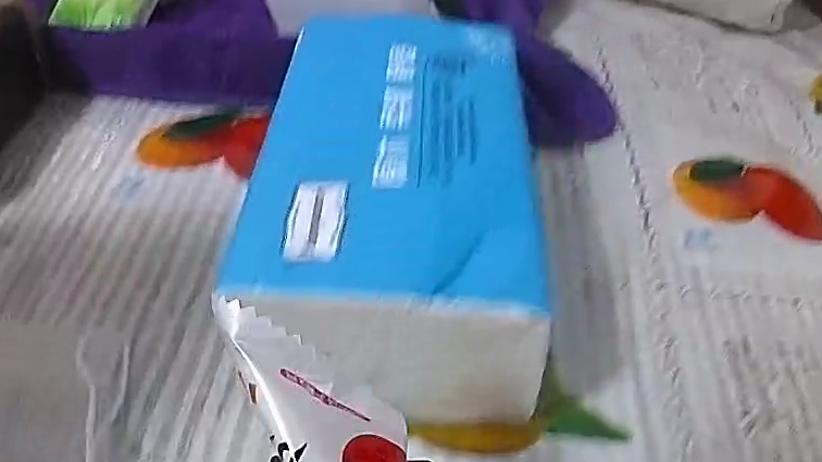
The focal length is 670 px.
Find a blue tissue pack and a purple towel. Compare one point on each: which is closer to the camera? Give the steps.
Blue tissue pack: pixel (388, 229), depth ≈ 17.5 cm
Purple towel: pixel (207, 48), depth ≈ 29.8 cm
Comparison: 17.5 < 29.8
Closer to the camera: blue tissue pack
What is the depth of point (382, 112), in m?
0.21
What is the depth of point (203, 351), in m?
0.22
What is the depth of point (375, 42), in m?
0.24
